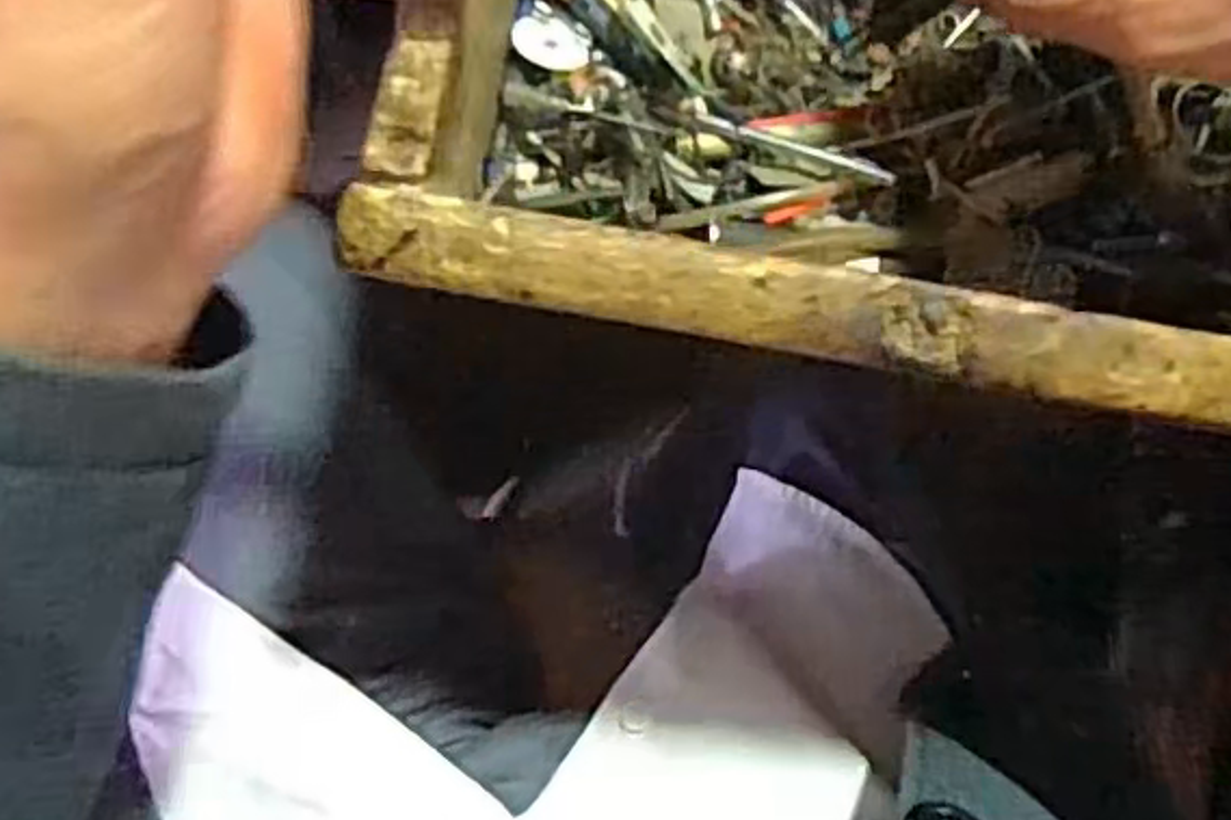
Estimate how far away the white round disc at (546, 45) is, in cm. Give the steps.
Opposite edges: (513, 22), (590, 61)
Actual span ≈ 2.5 cm
Span in pixels = √((590 − 513)² + (61 − 22)²) = 86 px
Focal length ≈ 1220 px
Depth = focal length × actual span ÷ span in pixels = 1220 × 2.5 ÷ 86 = 35.5 cm
